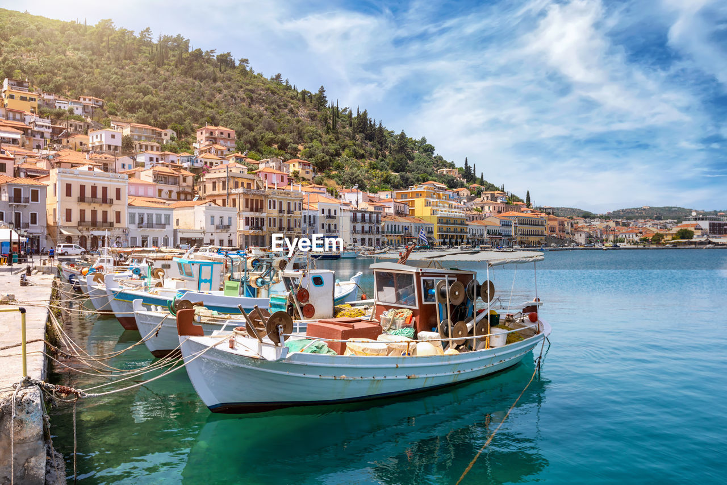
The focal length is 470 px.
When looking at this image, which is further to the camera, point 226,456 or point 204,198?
point 204,198

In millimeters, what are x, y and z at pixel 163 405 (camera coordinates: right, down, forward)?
(-4610, 3764, 10742)

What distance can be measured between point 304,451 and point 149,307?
37.5 ft

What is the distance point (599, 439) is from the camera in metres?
9.44

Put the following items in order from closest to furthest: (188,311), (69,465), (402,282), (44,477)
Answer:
(44,477) < (69,465) < (188,311) < (402,282)

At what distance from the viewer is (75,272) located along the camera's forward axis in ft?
93.7

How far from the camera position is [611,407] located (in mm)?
11234

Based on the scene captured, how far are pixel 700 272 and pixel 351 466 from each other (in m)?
58.4

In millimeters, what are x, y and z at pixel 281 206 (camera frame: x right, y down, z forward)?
(-12176, -5430, 69500)

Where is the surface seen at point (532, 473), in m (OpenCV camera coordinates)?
(2.96, 4.04, 8.14)

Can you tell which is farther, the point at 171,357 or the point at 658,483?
the point at 171,357

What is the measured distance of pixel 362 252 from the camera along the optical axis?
7469 centimetres

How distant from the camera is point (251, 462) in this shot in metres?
8.14

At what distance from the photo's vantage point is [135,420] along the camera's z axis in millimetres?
9805

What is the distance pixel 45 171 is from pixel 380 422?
60529 mm

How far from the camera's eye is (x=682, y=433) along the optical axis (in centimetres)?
982

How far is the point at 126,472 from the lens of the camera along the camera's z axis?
7.65 m

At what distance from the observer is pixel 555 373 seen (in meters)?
14.1

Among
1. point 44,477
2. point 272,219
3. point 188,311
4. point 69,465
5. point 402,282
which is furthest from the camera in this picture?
point 272,219

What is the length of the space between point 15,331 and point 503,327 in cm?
1296

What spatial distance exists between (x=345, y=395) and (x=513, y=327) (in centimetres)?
681

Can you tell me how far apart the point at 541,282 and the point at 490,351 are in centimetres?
3290
